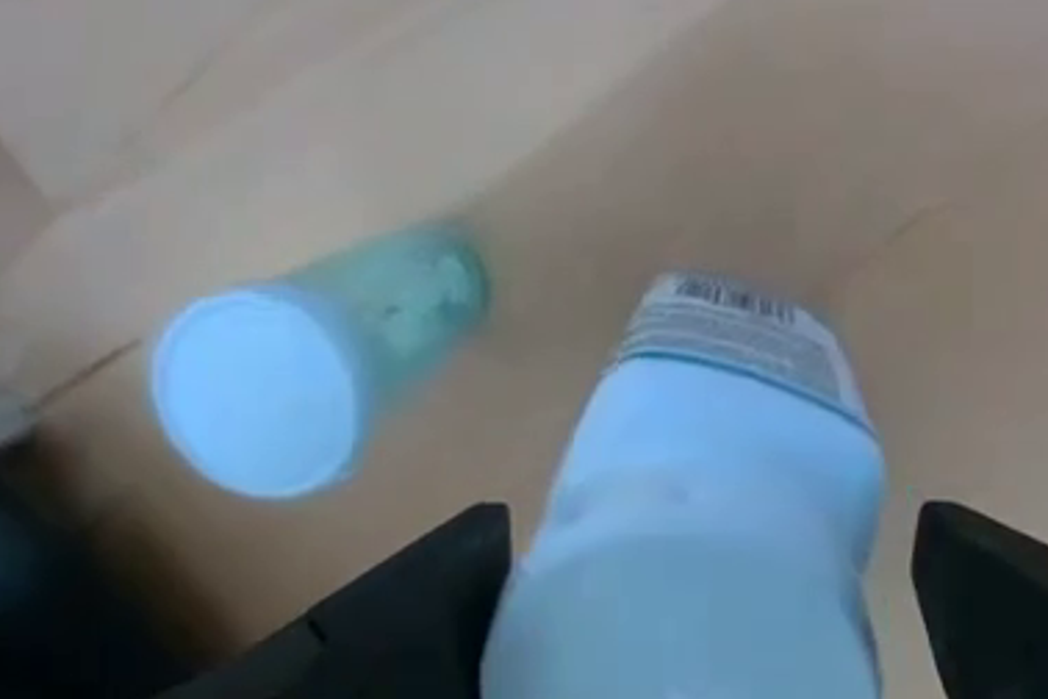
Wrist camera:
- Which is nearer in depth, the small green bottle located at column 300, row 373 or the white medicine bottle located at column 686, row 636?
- From the camera's viewpoint, the closer of the small green bottle located at column 300, row 373 and the white medicine bottle located at column 686, row 636 is the white medicine bottle.
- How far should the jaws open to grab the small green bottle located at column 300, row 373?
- To fit around the small green bottle located at column 300, row 373, the fingers should spread 2.5 centimeters.
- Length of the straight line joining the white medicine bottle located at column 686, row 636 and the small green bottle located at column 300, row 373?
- The distance of the white medicine bottle located at column 686, row 636 from the small green bottle located at column 300, row 373 is about 5.6 centimeters.
